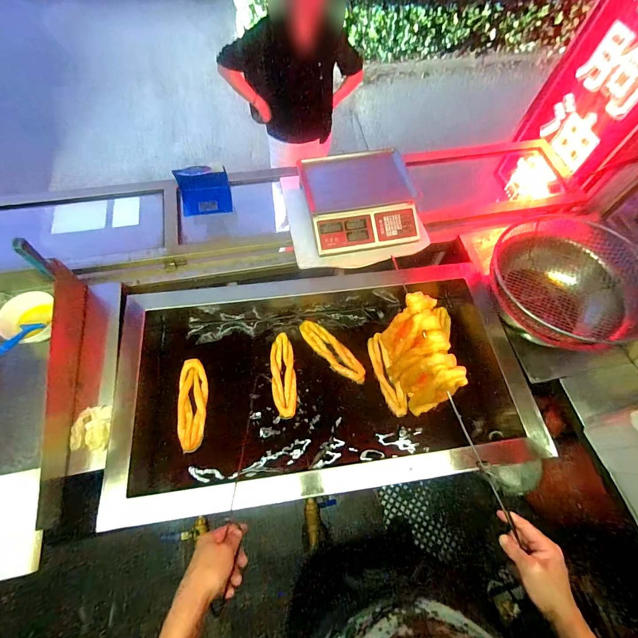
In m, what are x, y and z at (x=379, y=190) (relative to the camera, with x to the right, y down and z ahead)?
(0.171, -0.364, 0.942)

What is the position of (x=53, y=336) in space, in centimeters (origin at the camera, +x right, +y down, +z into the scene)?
(-58.9, 3.9, 73.8)

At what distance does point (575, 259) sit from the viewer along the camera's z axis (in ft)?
2.880

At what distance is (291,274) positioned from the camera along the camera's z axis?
1039mm

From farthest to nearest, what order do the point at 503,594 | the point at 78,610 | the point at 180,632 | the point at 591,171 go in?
1. the point at 591,171
2. the point at 78,610
3. the point at 503,594
4. the point at 180,632

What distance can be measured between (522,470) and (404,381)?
2.661ft

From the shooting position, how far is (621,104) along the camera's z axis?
970 millimetres

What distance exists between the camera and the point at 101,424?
2.444 feet

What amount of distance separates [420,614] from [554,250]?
2.965 ft

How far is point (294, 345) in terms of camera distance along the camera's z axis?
36.65 inches

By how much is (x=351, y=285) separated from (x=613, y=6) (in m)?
1.061

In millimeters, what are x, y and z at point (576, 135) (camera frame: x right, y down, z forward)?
(868, -618, 1119)

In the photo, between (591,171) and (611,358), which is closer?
(611,358)

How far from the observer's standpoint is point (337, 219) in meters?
0.935

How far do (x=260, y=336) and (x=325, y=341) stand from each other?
0.186m

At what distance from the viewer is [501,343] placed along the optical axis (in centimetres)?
85.0

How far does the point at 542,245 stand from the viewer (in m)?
0.918

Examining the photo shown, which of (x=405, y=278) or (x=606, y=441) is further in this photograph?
(x=405, y=278)

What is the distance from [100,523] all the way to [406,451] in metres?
0.680

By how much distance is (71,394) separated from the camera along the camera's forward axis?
2.485 feet

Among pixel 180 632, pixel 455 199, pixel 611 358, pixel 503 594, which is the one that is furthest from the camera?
pixel 455 199

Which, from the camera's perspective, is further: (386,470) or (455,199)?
(455,199)

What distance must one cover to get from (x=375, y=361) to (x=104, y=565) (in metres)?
1.062
